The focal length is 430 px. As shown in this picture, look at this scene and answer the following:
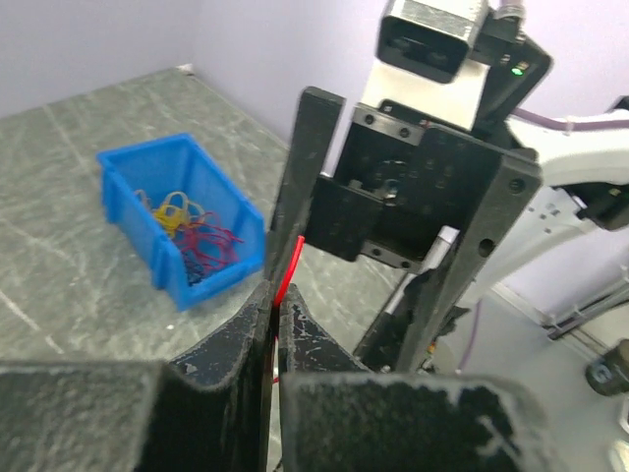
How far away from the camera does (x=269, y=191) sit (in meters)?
0.828

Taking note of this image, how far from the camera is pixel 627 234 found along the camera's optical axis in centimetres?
74.2

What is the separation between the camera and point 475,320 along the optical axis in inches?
31.67

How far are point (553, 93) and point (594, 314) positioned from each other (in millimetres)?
403

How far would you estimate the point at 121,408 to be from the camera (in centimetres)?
3.1

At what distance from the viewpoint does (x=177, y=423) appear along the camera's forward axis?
0.118 feet

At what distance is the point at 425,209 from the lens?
239mm

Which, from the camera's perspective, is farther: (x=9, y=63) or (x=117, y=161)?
(x=9, y=63)

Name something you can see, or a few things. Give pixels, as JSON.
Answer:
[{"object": "red wire", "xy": [290, 268]}]

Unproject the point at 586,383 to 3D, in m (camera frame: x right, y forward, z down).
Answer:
(0.509, 0.808, 0.276)

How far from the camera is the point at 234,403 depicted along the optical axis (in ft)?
0.147

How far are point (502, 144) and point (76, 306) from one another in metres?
0.532

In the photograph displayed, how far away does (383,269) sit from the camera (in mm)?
804

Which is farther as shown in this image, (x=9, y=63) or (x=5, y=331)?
(x=9, y=63)

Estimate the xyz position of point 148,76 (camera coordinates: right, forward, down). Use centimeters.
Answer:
(-36.8, 92.4, -35.4)

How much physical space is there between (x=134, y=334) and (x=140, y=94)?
54.6 centimetres

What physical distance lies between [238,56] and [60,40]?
1.202ft

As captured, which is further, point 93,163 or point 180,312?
point 93,163
